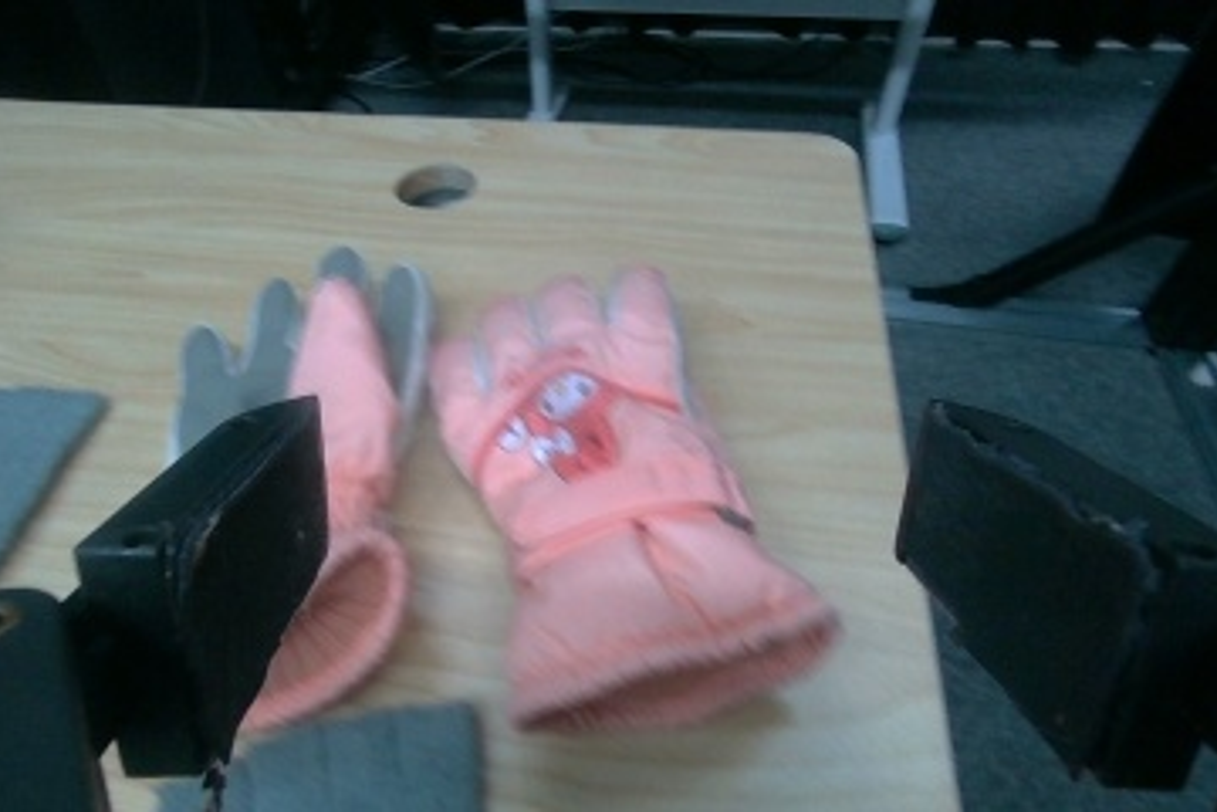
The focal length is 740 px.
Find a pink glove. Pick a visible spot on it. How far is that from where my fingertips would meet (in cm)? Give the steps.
Where the fingertips would meet: at (597, 448), depth: about 11.2 cm
Pink glove: at (667, 620), depth: about 19.2 cm
Forward = object depth - fingertip depth = 19.2 - 11.2 = 8.0 cm
Right of the fingertips: about 2.5 cm
Down from the fingertips: about 5.0 cm
Straight-line distance = sqrt(forward^2 + right^2 + down^2) = sqrt(8.0^2 + 2.5^2 + 5.0^2) = 9.8 cm
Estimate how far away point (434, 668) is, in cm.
24.5
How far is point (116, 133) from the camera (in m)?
0.52
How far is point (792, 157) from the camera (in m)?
0.45
